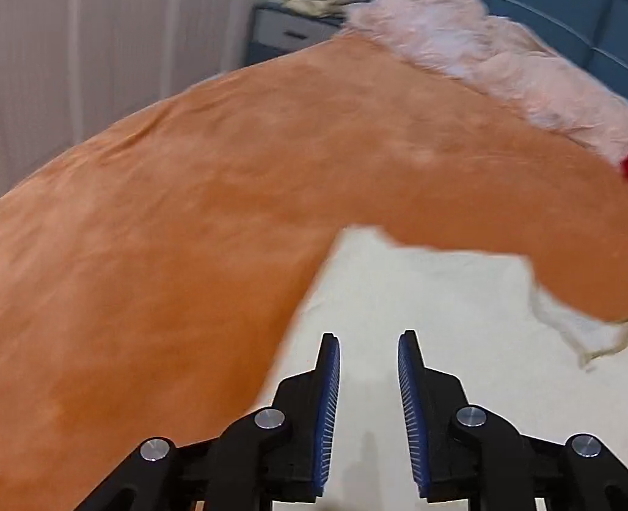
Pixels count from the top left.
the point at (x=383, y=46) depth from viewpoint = 103 centimeters
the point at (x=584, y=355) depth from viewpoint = 29 centimeters
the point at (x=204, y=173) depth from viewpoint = 39 centimeters
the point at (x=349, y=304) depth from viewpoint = 28 centimeters
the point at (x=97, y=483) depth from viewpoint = 17 centimeters
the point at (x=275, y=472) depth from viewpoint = 7 centimeters
